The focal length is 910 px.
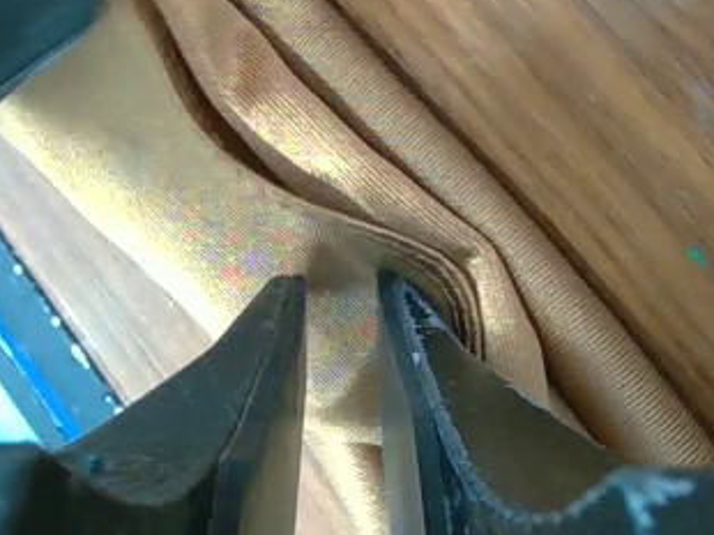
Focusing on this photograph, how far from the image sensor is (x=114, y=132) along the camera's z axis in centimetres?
15.0

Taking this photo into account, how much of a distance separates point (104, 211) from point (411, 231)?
6.0 cm

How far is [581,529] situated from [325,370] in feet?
0.38

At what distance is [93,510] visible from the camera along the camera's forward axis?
4.1 cm

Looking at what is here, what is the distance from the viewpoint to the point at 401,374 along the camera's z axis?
103 millimetres

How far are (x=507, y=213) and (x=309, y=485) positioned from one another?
125mm

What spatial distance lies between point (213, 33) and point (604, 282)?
0.07 m

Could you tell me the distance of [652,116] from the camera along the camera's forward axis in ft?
0.34

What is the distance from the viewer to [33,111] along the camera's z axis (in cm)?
15.5

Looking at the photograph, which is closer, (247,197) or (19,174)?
(247,197)

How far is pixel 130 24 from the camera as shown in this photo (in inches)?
5.44

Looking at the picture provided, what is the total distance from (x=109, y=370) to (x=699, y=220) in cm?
23.1

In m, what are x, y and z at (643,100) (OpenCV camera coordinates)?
(0.033, -0.019, 0.103)

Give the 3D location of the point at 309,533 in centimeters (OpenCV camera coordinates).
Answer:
(-1.3, 7.0, 24.6)

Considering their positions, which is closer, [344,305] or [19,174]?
[344,305]

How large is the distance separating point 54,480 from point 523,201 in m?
0.10

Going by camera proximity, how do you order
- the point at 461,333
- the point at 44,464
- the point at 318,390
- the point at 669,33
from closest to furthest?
the point at 44,464, the point at 669,33, the point at 461,333, the point at 318,390

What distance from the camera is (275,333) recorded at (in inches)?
4.51

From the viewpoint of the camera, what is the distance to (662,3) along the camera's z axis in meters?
0.10

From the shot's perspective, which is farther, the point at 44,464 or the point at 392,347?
the point at 392,347

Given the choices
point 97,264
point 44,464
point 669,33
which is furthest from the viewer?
point 97,264

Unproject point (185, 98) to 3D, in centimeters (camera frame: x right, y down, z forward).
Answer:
(-2.7, -2.7, 14.1)

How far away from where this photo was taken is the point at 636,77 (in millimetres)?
102
